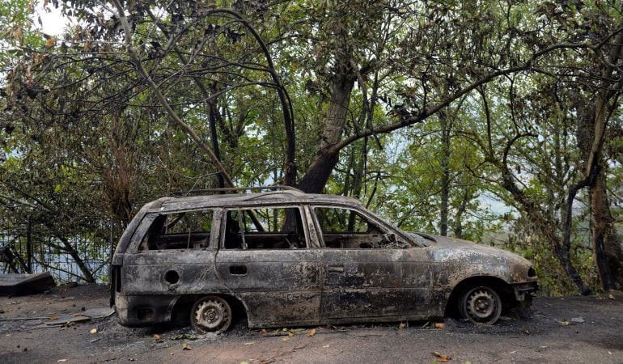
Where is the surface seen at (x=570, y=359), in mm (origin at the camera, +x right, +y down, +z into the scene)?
(2586, 1777, 5418)

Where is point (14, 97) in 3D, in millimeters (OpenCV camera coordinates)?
(-4269, -1217, 7797)

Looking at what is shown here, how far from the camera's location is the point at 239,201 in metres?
6.84

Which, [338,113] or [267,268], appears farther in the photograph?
[338,113]

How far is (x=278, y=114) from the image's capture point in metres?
15.5

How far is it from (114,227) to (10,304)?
2310 mm

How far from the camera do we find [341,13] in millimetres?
8969

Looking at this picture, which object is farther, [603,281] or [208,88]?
[208,88]

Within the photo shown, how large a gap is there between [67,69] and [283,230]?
479cm

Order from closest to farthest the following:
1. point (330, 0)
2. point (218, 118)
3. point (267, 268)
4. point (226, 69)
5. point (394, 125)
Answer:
point (267, 268) → point (330, 0) → point (394, 125) → point (226, 69) → point (218, 118)

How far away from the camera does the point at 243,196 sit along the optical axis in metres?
7.14

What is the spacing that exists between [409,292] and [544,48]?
5.15 meters

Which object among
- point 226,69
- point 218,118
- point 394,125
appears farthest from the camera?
point 218,118

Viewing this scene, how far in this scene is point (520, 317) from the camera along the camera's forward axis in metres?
7.06

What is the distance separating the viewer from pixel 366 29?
29.3 feet

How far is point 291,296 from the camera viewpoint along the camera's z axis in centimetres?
642

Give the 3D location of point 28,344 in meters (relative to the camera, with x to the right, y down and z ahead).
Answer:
(-3.54, 2.03, 6.77)

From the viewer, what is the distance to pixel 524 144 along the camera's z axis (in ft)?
59.7

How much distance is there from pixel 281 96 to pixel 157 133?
3.68 meters

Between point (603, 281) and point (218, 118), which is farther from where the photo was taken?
point (218, 118)

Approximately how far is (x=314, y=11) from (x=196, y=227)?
4933mm

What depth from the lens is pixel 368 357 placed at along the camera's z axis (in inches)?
218

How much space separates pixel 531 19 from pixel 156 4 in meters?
9.15
